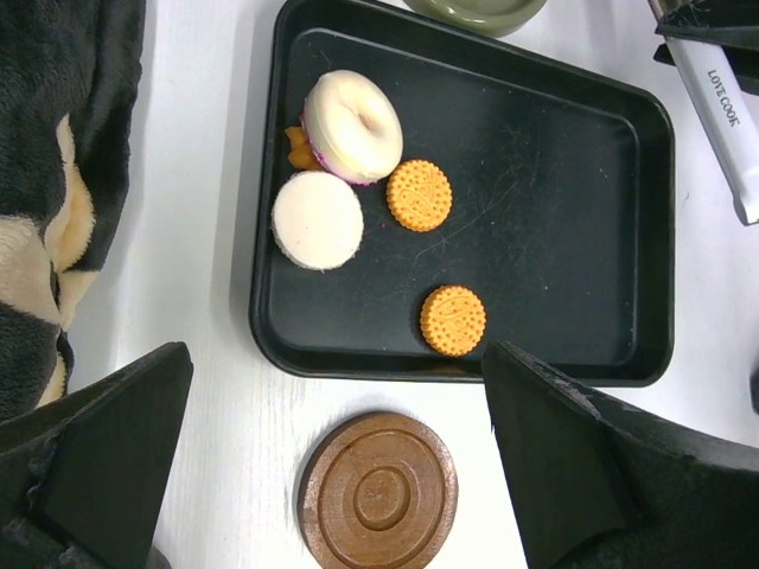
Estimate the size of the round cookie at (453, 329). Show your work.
Real span ≈ 4.8 cm
Edges: (453, 286), (453, 356)
Apparent span = 356 − 286 = 70 px
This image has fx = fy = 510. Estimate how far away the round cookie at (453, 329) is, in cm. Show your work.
Depth = focal length × real span / apparent span = 510 × 4.8 / 70 = 35.0 cm
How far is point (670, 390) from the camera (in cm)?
44.0
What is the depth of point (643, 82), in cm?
44.8
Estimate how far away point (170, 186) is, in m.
0.298
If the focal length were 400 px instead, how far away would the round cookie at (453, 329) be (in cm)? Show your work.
Depth = focal length × real span / apparent span = 400 × 4.8 / 70 = 27.4 cm
